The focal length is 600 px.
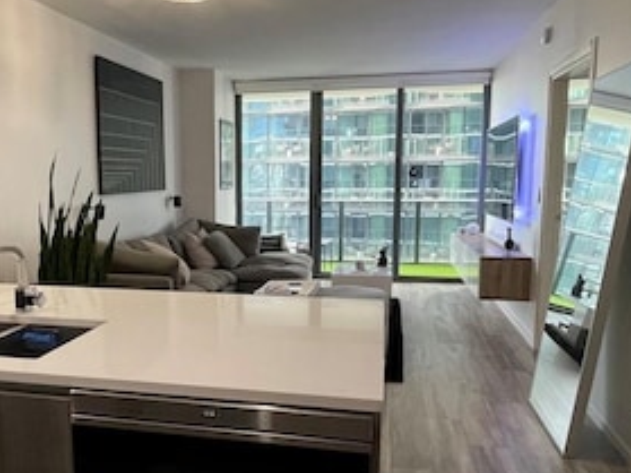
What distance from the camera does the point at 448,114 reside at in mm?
7481

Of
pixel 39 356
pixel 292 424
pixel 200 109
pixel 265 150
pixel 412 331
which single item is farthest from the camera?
pixel 265 150

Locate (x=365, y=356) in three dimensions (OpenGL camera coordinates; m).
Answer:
(0.12, -0.31, -1.54)

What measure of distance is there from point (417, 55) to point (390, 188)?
189 cm

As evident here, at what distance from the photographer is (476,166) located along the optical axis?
753cm

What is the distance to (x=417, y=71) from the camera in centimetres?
714

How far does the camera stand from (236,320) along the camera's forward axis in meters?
1.86

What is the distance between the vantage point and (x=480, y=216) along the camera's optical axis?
7.54 metres

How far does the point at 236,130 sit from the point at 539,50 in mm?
3921

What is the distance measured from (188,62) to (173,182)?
128 cm

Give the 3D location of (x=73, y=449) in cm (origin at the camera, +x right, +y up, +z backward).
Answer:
(-60, -52, -138)

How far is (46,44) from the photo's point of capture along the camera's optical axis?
13.1ft

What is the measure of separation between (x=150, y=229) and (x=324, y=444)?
482 cm

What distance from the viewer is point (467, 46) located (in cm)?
584

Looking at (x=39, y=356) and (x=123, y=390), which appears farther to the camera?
(x=39, y=356)

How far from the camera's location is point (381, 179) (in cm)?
762

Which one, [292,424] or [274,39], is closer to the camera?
[292,424]

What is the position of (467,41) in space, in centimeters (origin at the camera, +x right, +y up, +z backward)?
(132, 175, -563)

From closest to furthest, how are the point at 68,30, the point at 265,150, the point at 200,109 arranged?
1. the point at 68,30
2. the point at 200,109
3. the point at 265,150

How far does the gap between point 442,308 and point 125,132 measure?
135 inches

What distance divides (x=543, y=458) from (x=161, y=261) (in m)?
2.71

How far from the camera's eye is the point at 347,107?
7529 mm

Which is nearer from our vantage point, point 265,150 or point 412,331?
point 412,331
